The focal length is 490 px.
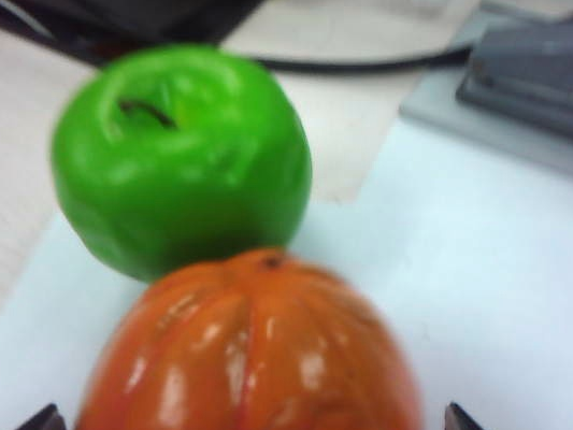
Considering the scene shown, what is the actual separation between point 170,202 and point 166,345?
0.049 meters

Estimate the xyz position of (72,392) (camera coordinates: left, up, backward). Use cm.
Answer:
(7.4, -6.1, -17.1)

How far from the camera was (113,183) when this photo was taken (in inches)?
5.32

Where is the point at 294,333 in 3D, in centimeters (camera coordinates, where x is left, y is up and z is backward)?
(-0.1, -2.3, -9.3)

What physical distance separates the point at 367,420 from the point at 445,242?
110mm

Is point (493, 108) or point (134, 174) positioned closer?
point (134, 174)

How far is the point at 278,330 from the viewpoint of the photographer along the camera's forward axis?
9.3 centimetres

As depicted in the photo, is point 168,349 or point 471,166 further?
point 471,166

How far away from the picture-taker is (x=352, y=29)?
0.269 m

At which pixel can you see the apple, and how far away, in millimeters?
[181,157], 134 millimeters

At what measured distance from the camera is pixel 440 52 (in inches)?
9.38

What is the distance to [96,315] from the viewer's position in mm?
188

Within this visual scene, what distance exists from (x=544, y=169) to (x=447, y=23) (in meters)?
0.105

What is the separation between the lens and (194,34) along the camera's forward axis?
10.54 inches

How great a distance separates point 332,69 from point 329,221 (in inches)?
3.60

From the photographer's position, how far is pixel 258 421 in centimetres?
8.5

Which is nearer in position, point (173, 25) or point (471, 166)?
point (471, 166)

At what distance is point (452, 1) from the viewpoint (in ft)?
0.876
